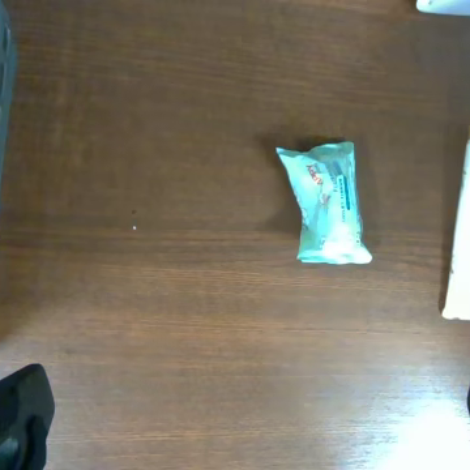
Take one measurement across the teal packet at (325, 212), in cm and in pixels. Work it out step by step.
True span ~ 11.4 cm
Endpoints: (315, 147), (333, 263)
Span in pixels = sqrt((333 - 315)**2 + (263 - 147)**2) = 117 px
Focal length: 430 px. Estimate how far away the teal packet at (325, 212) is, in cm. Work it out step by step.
Distance from the camera = focal length * true span / span in pixels = 430 * 11.4 / 117 = 41.9 cm
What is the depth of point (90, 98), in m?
0.41
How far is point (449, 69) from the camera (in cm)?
46.7
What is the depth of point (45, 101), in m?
0.41
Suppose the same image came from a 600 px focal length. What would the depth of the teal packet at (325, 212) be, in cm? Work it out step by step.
Distance from the camera = focal length * true span / span in pixels = 600 * 11.4 / 117 = 58.5 cm
